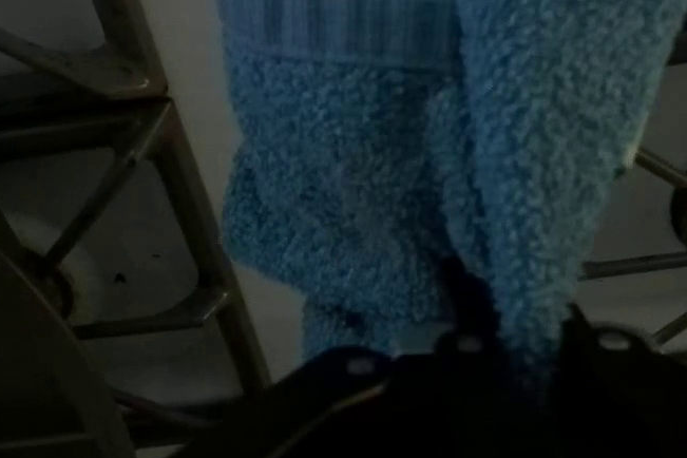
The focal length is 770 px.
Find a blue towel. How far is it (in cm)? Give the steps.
Location: (412, 170)
Edges: (232, 103), (650, 103)
Apparent size = 650 - 232 = 418 px
Real size ≈ 8.0 cm
Distance from the camera = focal length * real size / apparent size = 770 * 8.0 / 418 = 14.7 cm
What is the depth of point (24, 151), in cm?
35.6
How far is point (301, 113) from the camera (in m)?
0.15
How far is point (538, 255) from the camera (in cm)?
12.6
